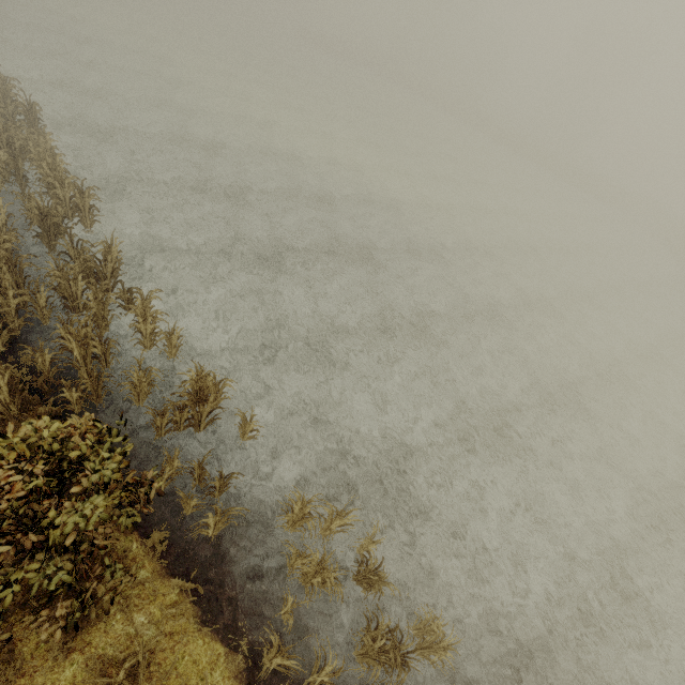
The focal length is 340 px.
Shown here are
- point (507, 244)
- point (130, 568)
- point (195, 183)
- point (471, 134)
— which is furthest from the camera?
point (471, 134)

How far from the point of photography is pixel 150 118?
19.8 m

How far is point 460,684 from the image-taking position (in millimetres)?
7090

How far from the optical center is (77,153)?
15.1 m

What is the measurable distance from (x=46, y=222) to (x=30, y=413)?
20.1ft

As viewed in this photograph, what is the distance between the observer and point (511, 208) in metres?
31.3

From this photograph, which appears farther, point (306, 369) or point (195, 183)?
point (195, 183)

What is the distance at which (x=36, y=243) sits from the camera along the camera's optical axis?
36.3ft

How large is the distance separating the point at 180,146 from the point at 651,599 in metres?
26.8

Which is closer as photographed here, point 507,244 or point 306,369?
point 306,369

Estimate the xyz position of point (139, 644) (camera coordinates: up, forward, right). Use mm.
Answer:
(-4890, 5539, -3280)

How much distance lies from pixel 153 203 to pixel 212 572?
14.0m

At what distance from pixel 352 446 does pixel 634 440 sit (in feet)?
42.0

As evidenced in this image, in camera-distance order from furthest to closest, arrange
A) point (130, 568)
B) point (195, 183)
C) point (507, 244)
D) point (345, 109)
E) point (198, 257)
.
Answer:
point (345, 109) > point (507, 244) > point (195, 183) > point (198, 257) > point (130, 568)

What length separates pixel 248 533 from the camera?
7613 mm

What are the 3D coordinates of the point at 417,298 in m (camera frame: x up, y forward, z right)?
(2.09, 16.14, 3.56)

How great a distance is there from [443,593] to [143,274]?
1290cm

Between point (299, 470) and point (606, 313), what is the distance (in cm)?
2314

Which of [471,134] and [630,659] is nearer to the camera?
[630,659]

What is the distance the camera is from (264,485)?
27.7 feet

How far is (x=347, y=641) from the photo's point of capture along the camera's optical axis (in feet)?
22.7
